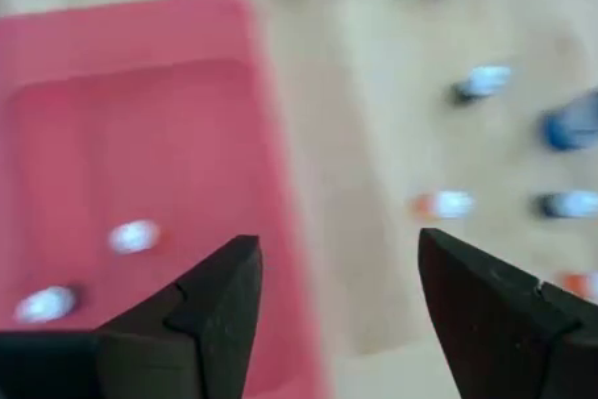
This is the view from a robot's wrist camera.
To reach the small white-capped bottle at pixel (x=578, y=203), the hand has to go right.
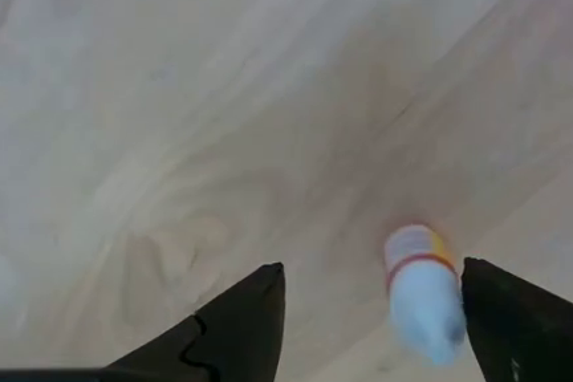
To reach the tiny bottle, the hand has to go right.
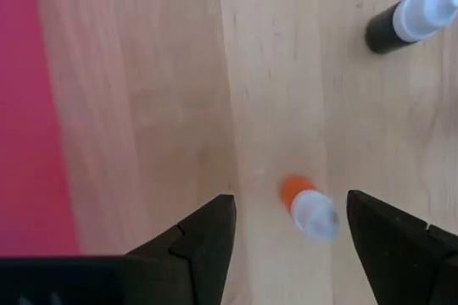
To reach the white cap at pixel (x=421, y=16), the hand has to go right.
